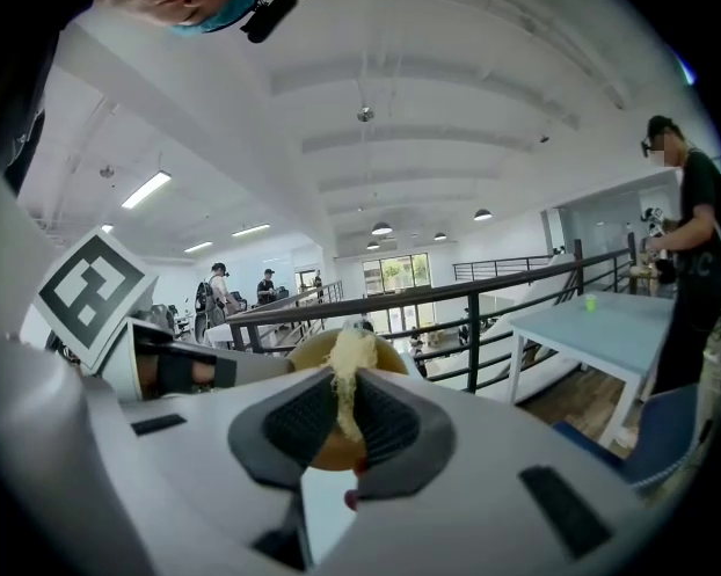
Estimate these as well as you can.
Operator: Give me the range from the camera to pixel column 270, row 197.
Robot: Approx. 66.6 inches
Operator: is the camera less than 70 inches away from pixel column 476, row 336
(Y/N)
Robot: Y
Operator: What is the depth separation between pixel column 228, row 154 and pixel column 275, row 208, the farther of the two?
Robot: Approx. 41.0 inches
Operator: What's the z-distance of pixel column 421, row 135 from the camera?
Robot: Approx. 103.4 inches
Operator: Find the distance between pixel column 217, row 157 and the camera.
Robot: Approx. 32.8 inches
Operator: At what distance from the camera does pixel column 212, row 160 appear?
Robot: Approx. 32.8 inches
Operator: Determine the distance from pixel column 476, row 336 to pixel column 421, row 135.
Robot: Approx. 143.7 inches
